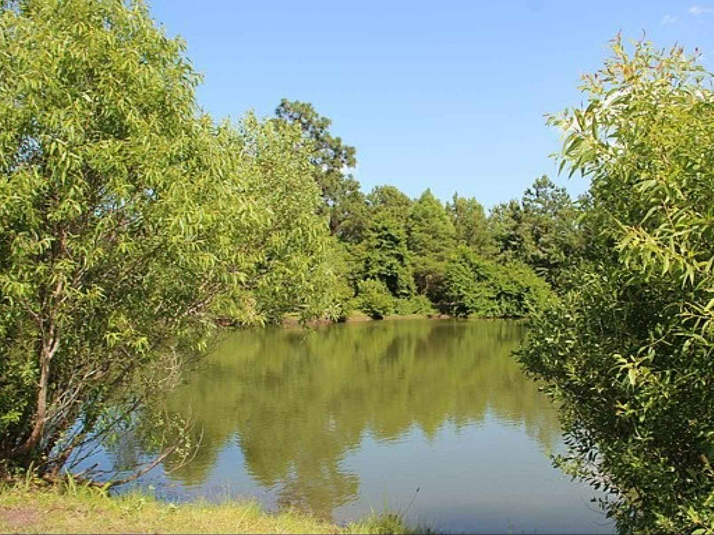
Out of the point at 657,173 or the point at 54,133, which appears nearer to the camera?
the point at 657,173

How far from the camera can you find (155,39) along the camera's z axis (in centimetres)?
792

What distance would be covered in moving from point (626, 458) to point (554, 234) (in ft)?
185

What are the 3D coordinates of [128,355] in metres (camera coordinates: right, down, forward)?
(-2.83, 1.10, 8.87)

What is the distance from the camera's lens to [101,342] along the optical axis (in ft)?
28.4

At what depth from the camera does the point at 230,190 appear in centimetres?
838

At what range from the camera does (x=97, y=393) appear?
356 inches

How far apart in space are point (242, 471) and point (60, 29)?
332 inches

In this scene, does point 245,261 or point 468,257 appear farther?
point 468,257

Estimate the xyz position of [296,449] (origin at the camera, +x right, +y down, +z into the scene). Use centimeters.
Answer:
(-126, 378, 1469)

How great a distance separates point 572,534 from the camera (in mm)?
9352

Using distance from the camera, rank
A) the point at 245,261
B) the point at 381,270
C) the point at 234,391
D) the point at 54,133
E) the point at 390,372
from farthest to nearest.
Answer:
1. the point at 381,270
2. the point at 390,372
3. the point at 234,391
4. the point at 245,261
5. the point at 54,133

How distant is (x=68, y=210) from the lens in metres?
6.92

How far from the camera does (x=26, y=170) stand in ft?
22.9

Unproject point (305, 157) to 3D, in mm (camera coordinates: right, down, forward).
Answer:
(-942, -2044, 13084)

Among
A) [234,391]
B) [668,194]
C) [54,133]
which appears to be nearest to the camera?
[668,194]

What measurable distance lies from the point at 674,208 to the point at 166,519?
15.6ft

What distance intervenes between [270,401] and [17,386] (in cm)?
1153

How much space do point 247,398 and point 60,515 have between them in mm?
13640

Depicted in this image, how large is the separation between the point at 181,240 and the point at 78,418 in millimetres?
3303

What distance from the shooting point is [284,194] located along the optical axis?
1188 centimetres

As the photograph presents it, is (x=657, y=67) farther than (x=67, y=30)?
No

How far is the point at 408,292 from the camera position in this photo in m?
58.5
